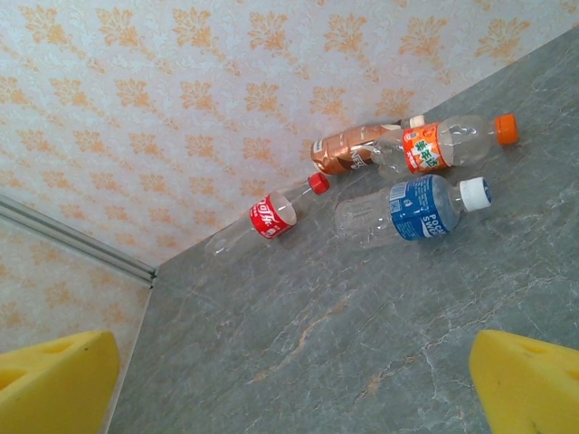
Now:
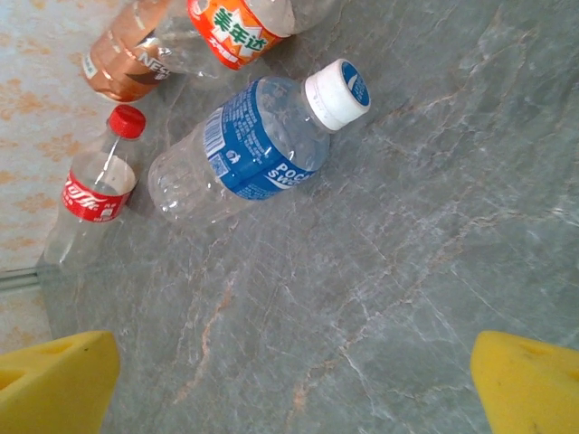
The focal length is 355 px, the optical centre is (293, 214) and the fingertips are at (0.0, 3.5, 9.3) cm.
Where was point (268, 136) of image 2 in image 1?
[433, 198]
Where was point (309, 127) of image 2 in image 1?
[453, 205]
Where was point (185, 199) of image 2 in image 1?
[359, 222]
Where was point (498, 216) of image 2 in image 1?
[553, 279]
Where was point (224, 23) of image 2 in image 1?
[421, 147]
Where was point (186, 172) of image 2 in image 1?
[369, 207]
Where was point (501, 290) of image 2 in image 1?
[548, 321]
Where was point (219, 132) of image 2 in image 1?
[403, 190]
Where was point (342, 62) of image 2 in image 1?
[483, 178]
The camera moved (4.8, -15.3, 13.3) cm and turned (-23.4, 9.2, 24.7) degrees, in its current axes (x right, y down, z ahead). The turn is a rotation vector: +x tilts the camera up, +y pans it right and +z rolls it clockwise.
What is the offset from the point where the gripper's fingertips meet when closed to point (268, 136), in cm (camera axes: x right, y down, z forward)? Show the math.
Same point in image 1: (433, 198)
Lens distortion: small
With the camera's turn undone = (433, 198) rotated by (23.4, -9.2, -24.7) degrees = (332, -3)
Parallax in y = -3 - 136 = -139 px
Pixels from centre = -3 - 214 = -217 px
Depth = (focal length × move down - pixels from centre × move ahead) / parallax = (355 × (-15.3) - (-217) × 13.3) / (-139) = (-5431.5 - (-2886.1)) / (-139) = -2545.4 / (-139) = 18.3 cm
Right of the camera = (x - centre x) × depth / focal length = (268 - 293) × 18.3 / 355 = -1.3 cm
Down from the camera = (y - centre y) × depth / focal length = (136 - 214) × 18.3 / 355 = -4.0 cm
From the fingertips = (right, down, depth) - fingertips = (-1.3, -4.0, 18.3) - (0.0, 3.5, 9.3) = (-1.3, -7.5, 9.0) cm
If I closed now, would that point be between the fingertips? no
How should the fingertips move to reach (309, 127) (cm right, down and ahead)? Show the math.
Same point in image 1: (453, 205)
Lens distortion: small
With the camera's turn undone = (453, 205) rotated by (23.4, -9.2, -24.7) degrees = (354, -4)
Parallax in y = -4 - 127 = -131 px
Pixels from centre = -4 - 214 = -218 px
Depth = (focal length × move down - pixels from centre × move ahead) / parallax = (355 × (-15.3) - (-218) × 13.3) / (-131) = (-5431.5 - (-2899.4)) / (-131) = -2532.1 / (-131) = 19.3 cm
Right of the camera = (x - centre x) × depth / focal length = (309 - 293) × 19.3 / 355 = 0.9 cm
Down from the camera = (y - centre y) × depth / focal length = (127 - 214) × 19.3 / 355 = -4.7 cm
From the fingertips = (right, down, depth) - fingertips = (0.9, -4.7, 19.3) - (0.0, 3.5, 9.3) = (0.9, -8.2, 10.0) cm
If I closed now, would that point be between the fingertips? no
